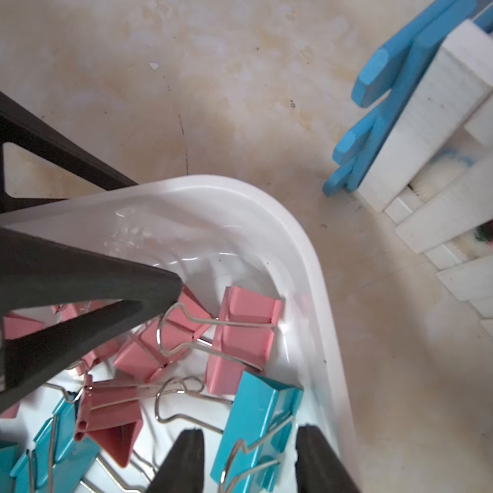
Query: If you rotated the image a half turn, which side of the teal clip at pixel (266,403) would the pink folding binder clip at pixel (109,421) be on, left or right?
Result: right
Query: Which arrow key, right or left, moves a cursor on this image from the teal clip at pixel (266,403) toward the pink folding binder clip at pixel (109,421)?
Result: left
